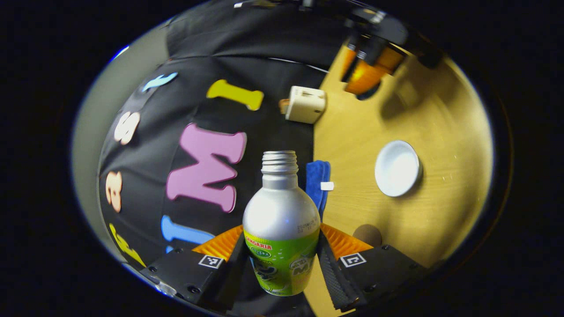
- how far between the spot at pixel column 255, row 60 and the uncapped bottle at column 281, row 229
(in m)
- 1.008 metres
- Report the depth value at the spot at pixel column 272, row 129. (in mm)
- 693 millimetres
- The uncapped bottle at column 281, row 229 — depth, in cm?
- 7.9 centimetres
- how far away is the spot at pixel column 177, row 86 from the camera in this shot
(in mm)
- 496 millimetres
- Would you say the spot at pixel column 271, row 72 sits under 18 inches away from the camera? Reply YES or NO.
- NO
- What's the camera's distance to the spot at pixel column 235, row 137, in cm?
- 60.0 centimetres
